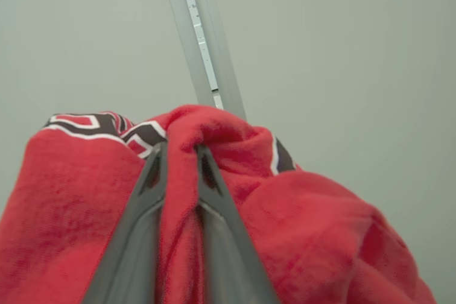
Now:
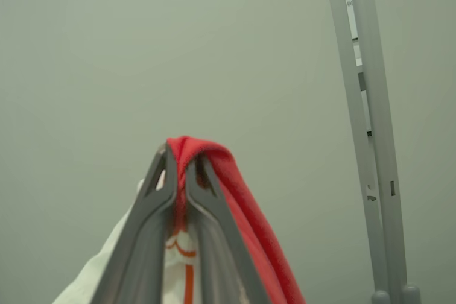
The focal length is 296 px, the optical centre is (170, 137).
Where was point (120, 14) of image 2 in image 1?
out of view
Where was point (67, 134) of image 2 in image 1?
out of view
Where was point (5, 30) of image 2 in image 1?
out of view
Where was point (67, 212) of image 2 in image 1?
out of view
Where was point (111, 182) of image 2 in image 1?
out of view
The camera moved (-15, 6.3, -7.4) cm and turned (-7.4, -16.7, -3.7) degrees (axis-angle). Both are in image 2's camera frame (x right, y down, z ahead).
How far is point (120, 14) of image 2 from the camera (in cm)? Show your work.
Same point in image 1: out of view, so can't triangulate
Depth ≈ 64.6 cm
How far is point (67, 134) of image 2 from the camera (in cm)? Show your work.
Same point in image 1: out of view, so can't triangulate
Depth ≈ 71.2 cm
